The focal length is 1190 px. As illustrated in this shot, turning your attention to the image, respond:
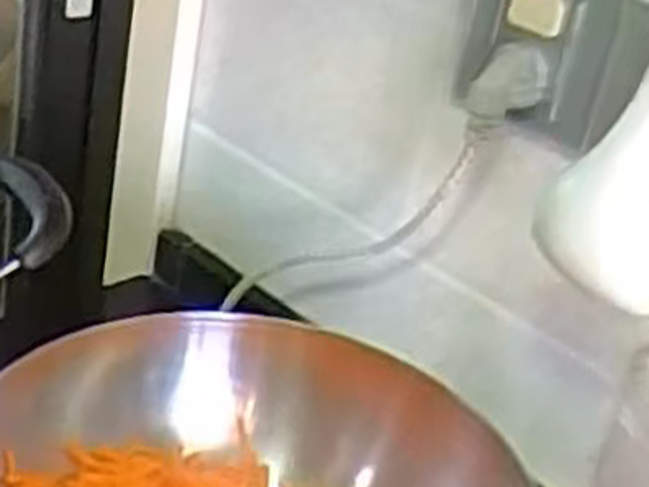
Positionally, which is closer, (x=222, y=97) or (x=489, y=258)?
(x=489, y=258)

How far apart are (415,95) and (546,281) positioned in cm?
13.8

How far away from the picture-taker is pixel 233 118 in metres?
0.85

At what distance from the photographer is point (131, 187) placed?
1.02 metres

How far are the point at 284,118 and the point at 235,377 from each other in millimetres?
217

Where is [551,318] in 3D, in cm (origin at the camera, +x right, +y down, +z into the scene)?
(12.6, 4.2, 69.1)

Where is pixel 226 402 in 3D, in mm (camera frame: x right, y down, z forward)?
(-55, 88, 662)

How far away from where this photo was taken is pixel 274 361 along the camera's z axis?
2.143 ft

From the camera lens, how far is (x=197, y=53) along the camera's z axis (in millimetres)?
908

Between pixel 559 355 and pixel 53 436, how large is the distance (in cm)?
28.0

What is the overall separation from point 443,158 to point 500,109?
83mm

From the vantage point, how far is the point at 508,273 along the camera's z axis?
70.3cm

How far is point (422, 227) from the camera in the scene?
712 mm

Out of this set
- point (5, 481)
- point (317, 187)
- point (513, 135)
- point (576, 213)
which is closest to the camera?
point (576, 213)

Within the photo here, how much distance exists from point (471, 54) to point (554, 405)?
0.663 ft

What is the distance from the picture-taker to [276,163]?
0.82m

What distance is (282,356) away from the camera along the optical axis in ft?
2.14

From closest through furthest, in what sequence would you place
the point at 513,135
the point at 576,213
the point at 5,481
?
the point at 576,213 → the point at 5,481 → the point at 513,135

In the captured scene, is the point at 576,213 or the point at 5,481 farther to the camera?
the point at 5,481

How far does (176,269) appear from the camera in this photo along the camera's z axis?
90.2cm

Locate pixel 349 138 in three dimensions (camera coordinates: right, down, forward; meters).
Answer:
(0.016, -0.068, 0.772)

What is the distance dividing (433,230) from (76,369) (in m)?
0.24

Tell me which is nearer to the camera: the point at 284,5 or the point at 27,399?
the point at 27,399
